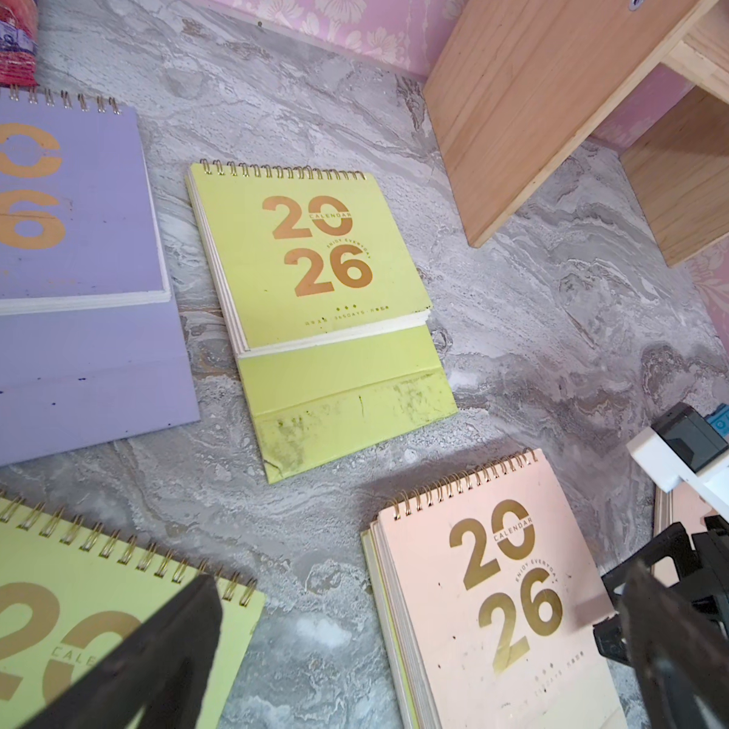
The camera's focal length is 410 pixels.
To bring the lilac calendar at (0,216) to the middle of the view, should the image content be dragged left or right?
Answer: right
Where should a robot be, right or left of the lilac calendar, to pull it away from the side edge of the picture it's nearest?
Answer: right
